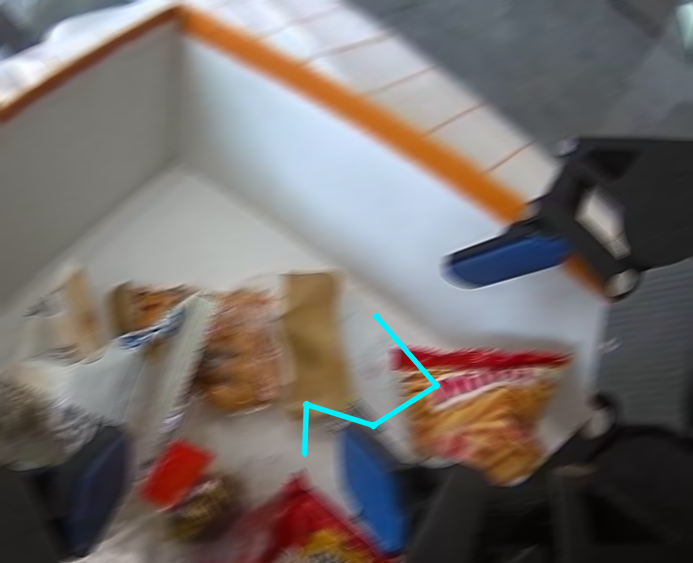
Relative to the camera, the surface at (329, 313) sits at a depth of 30.4 centimetres.
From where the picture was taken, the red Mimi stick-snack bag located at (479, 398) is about 26.9 centimetres away.
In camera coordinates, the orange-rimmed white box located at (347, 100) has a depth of 26.6 centimetres.
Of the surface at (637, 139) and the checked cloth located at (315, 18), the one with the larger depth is the checked cloth located at (315, 18).
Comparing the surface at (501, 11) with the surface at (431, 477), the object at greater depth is the surface at (501, 11).
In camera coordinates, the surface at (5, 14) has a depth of 99.2 centimetres.
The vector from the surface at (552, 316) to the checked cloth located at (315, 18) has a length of 32.6 centimetres.
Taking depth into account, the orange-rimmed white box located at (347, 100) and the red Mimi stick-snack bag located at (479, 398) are 14.4 centimetres apart.
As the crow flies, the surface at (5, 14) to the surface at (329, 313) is 108.8 centimetres.
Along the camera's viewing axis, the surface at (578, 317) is 26.4 centimetres out.
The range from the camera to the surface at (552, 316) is 27.3 centimetres.
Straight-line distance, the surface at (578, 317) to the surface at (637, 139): 10.7 centimetres.
